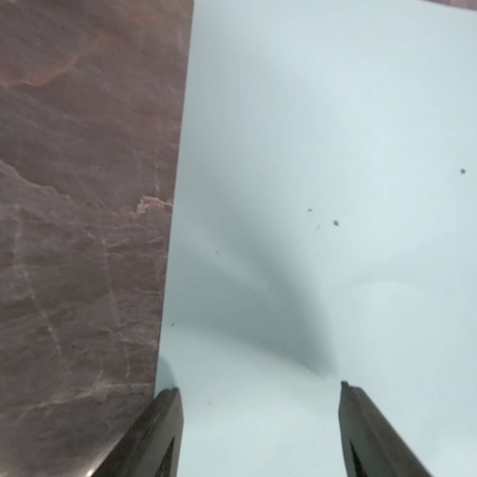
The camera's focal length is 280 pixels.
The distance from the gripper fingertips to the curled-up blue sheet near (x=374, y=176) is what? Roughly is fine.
~9 cm
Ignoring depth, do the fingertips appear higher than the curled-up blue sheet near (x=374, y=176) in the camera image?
no
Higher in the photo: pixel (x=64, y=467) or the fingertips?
the fingertips
